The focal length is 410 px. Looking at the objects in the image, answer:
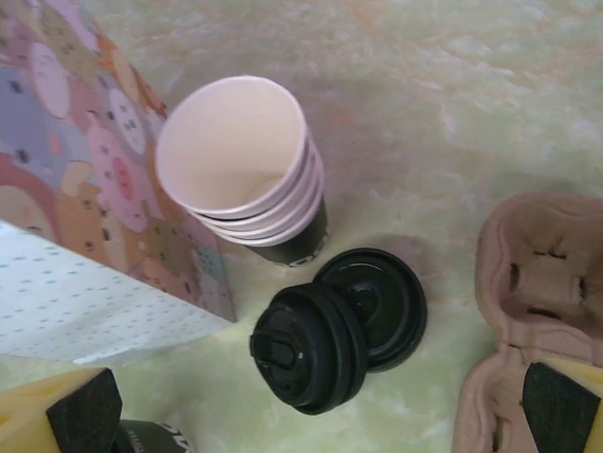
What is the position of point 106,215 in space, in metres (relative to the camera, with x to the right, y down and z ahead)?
(-0.098, -0.006, 0.209)

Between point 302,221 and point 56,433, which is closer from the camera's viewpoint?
point 56,433

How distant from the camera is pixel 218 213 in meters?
0.216

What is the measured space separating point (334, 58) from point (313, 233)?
9.27 inches

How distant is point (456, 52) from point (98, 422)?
439 millimetres

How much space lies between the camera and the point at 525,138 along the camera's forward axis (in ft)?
1.186

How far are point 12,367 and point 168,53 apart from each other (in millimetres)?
377

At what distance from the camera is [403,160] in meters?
0.380

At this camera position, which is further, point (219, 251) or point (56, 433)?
point (219, 251)

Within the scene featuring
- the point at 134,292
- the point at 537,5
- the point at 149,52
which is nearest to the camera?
the point at 134,292

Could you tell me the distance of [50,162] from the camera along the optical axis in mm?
177

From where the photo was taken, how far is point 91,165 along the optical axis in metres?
0.212

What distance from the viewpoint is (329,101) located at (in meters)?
0.423

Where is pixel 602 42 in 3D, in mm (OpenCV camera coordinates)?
(287, -175, 379)

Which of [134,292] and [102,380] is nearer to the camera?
[102,380]

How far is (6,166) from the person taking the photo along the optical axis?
0.497ft

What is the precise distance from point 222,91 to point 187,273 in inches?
4.96

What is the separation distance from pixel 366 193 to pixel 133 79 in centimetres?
21.6

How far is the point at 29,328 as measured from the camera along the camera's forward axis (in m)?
0.230

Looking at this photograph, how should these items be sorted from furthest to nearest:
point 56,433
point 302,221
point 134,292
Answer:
point 302,221 → point 134,292 → point 56,433

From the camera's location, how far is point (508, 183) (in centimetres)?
35.0

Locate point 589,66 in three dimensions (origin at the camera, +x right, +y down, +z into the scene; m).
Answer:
(0.270, -0.150, 0.373)

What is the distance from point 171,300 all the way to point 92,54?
0.542ft
